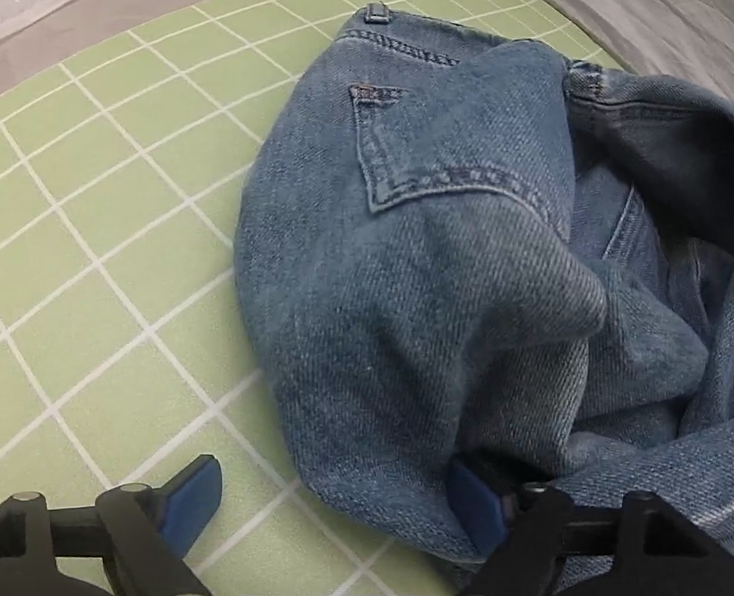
Determine the distance from the spot at (20, 209) to the spot at (408, 325). Measure in cm. Number only.
17.9

What is the depth value of the green grid mat seen at (4, 238) (cm)? Number only.
17.2

Give me the range from the camera to the spot at (292, 33). Measure in cm. Number only.
27.3

Which has the larger depth value, the spot at (408, 325) or the spot at (624, 47)?
spot at (624, 47)

Distance of the spot at (20, 209) from the lens (cm)? Number only.
18.0

